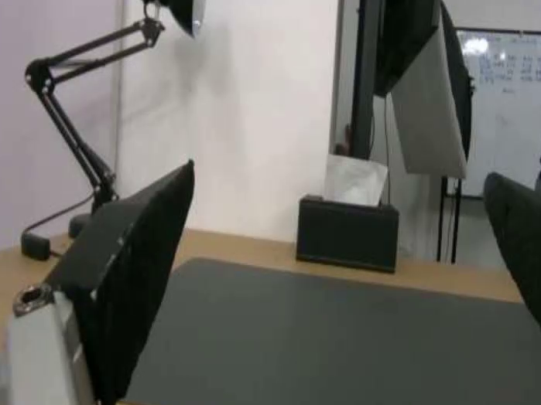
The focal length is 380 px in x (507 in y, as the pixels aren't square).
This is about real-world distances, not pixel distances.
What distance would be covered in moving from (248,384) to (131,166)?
28.50 inches

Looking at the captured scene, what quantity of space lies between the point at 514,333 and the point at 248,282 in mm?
378

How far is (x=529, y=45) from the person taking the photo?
2436 millimetres

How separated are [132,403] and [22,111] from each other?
0.881 m

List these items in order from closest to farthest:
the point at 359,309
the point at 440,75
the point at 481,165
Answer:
the point at 359,309 → the point at 440,75 → the point at 481,165

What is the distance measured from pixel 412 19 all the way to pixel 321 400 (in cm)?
77.5

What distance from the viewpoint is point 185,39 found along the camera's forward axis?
0.927 m

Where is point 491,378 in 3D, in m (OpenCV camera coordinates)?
(0.226, 0.136, 0.365)

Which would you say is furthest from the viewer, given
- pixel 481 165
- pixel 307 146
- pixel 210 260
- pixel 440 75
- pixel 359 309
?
pixel 481 165

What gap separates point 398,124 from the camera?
204.3 centimetres

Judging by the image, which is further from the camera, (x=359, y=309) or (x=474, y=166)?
(x=474, y=166)

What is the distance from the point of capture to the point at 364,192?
0.769 m

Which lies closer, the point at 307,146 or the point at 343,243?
the point at 343,243

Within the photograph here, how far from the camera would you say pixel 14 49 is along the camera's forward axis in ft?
3.200

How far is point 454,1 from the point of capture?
2623 mm

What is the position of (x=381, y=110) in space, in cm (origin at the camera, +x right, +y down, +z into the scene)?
(85.7, -53.1, 280.6)

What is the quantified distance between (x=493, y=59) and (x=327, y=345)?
8.918ft

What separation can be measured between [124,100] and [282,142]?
1.321 feet

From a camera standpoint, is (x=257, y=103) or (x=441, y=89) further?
(x=441, y=89)

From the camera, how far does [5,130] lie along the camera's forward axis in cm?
99.3

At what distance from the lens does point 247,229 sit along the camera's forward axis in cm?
92.0

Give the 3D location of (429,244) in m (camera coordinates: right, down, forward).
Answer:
(1.232, 0.248, 2.817)

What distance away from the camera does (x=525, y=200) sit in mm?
99
